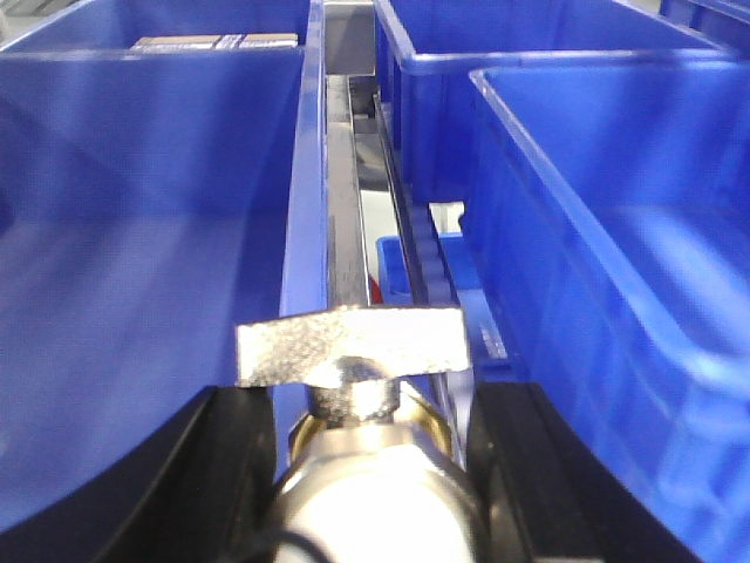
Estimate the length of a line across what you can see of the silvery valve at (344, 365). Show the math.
Actual size ≈ 4.4 cm
Edges: (238, 378), (467, 351)
Apparent size = √((467 - 238)² + (378 - 351)²) = 231 px
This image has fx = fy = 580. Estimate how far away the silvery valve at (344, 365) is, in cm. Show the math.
Distance = focal length · actual size / apparent size = 580 · 4.4 / 231 = 11.0 cm
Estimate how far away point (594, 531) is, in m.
0.070
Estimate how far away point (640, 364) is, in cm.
27.2
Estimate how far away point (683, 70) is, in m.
0.572
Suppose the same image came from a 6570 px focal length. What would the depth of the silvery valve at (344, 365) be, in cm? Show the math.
Distance = focal length · actual size / apparent size = 6570 · 4.4 / 231 = 125.1 cm
